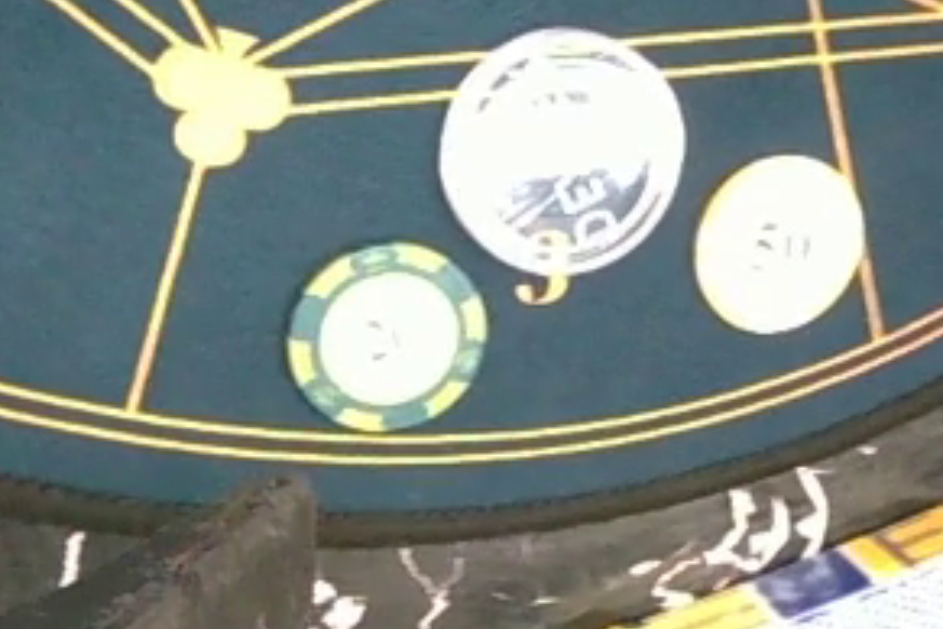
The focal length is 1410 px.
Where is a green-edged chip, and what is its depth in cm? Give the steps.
Position in the image: (393, 329)
Opposite edges: (290, 338), (487, 338)
Size in pixels = 487 - 290 = 197 px
Real size ≈ 4.0 cm
Distance = focal length · real size / size in pixels = 1410 · 4.0 / 197 = 28.6 cm
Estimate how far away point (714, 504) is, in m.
0.340
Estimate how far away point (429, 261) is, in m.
0.282
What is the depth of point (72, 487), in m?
0.272
